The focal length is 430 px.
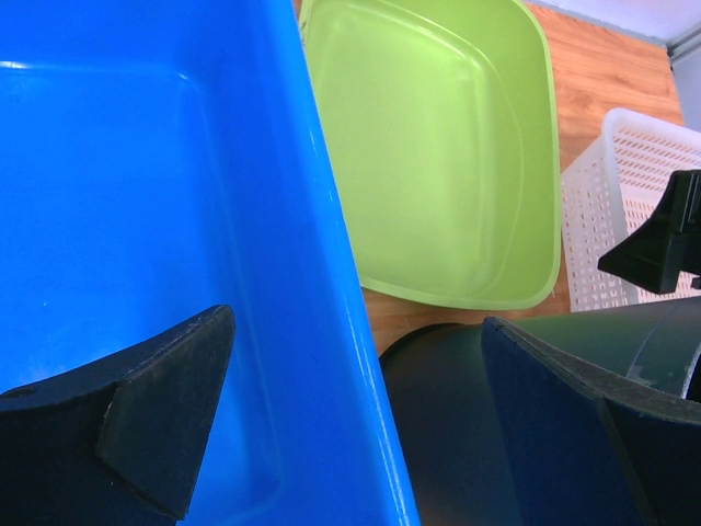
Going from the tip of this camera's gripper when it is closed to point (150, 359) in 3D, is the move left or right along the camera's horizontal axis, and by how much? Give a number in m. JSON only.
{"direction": "left", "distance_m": 0.045}

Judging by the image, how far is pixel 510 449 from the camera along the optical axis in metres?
0.117

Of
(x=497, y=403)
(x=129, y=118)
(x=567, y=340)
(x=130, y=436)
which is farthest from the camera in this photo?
(x=129, y=118)

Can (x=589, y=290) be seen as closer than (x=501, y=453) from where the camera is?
No

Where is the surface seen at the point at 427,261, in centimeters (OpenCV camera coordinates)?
(7.2, -0.6, 44.1)

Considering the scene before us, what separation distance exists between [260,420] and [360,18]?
427 mm

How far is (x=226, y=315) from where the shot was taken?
0.144 metres

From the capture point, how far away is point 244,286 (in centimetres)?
31.0

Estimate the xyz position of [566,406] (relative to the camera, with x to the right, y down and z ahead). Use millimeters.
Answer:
(43, 29, 87)

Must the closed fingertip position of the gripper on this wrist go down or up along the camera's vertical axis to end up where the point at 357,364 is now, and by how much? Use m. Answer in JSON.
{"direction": "down", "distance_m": 0.029}

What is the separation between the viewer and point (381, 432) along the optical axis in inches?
8.00

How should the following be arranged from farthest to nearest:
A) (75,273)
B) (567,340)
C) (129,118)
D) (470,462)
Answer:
(129,118), (75,273), (470,462), (567,340)

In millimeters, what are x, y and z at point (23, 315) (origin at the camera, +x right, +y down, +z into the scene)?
(-205, 30, 260)

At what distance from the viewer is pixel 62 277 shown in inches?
10.71

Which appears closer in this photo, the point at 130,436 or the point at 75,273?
the point at 130,436

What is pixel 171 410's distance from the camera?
102 mm

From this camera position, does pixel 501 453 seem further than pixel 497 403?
Yes

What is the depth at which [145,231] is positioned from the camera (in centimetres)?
29.8

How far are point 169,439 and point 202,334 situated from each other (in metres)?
0.030

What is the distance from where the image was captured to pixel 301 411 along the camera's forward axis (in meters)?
0.260

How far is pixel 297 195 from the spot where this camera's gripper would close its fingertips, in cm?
10.4

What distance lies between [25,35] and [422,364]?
1.155 feet

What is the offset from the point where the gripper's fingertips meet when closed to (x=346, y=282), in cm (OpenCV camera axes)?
(-0.5, -1.1, 6.5)

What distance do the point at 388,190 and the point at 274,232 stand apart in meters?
0.206

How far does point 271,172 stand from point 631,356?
0.674 feet

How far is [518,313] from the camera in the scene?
18.52 inches

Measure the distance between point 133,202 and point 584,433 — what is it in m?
0.306
